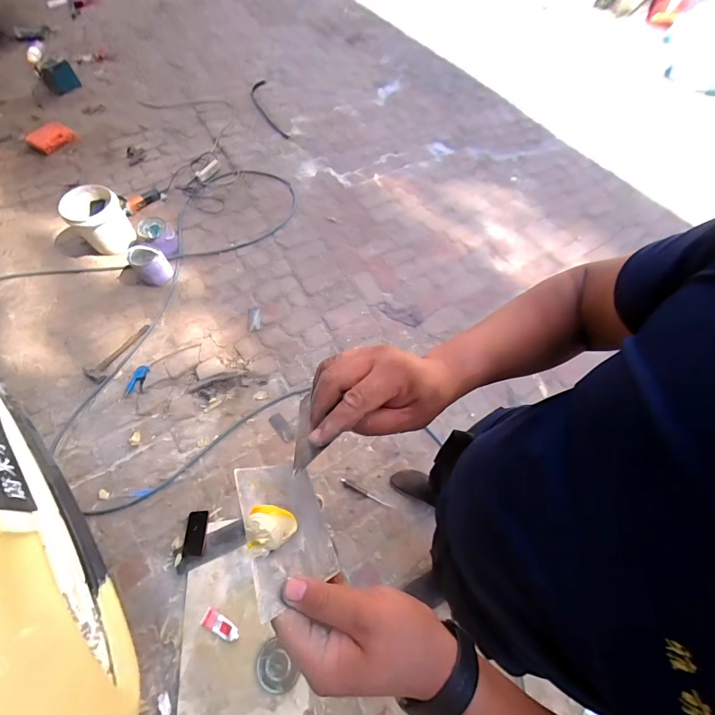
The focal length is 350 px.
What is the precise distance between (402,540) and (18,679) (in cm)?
105.5

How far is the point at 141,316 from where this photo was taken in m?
1.707

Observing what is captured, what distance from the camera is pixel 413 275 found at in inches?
75.29

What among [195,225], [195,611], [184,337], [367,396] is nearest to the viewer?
[367,396]

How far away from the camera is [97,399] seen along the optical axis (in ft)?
4.986

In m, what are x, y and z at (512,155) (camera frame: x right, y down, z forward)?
(1.032, -1.350, 2.363)

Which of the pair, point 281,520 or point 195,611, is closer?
point 281,520

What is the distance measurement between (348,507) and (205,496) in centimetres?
55.4

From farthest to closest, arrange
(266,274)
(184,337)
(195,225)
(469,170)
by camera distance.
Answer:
(469,170), (195,225), (266,274), (184,337)

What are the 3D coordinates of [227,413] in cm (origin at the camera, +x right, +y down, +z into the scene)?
(-56.4, 24.3, 154.1)

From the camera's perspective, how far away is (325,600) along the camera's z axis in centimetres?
25.9

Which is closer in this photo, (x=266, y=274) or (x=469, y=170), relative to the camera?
(x=266, y=274)

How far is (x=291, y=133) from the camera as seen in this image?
7.988 feet

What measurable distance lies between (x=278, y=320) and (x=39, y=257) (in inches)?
50.40

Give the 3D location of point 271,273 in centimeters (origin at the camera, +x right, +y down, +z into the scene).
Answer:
(-44.6, -43.5, 184.2)

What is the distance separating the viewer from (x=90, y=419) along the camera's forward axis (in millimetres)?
1485

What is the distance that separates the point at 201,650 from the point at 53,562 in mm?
564

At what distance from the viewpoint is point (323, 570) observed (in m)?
0.303

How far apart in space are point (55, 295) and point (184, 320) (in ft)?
2.036

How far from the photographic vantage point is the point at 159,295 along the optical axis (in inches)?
69.14

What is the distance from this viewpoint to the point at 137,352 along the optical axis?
161.4cm

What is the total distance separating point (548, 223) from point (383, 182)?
105.2 cm

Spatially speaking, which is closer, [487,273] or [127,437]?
[127,437]
